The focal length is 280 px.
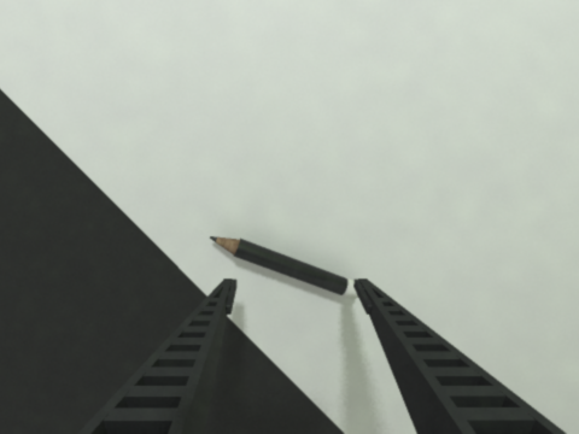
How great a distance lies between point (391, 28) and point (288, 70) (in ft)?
0.145

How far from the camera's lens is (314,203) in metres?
0.143

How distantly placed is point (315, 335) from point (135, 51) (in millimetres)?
179

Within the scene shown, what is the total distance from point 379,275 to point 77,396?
0.738 ft

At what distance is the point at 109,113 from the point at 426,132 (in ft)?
0.478

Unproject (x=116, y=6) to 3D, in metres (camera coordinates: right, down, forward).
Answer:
(-0.069, -0.084, 0.106)

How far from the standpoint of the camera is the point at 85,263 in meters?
0.148

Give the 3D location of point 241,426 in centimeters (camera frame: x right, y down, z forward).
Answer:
(-3.7, 16.0, 20.9)

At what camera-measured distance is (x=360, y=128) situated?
0.426 feet

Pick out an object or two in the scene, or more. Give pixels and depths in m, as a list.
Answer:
- pen (287,265): 0.145 m

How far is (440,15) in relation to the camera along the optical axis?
115mm

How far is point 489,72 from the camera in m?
0.125

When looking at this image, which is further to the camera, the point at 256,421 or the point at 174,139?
the point at 256,421

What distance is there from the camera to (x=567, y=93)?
0.427 ft

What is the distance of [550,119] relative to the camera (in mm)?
134

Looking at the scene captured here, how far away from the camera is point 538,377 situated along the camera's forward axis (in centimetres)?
20.2

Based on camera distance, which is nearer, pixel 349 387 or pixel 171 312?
pixel 171 312

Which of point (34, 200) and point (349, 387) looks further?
point (349, 387)
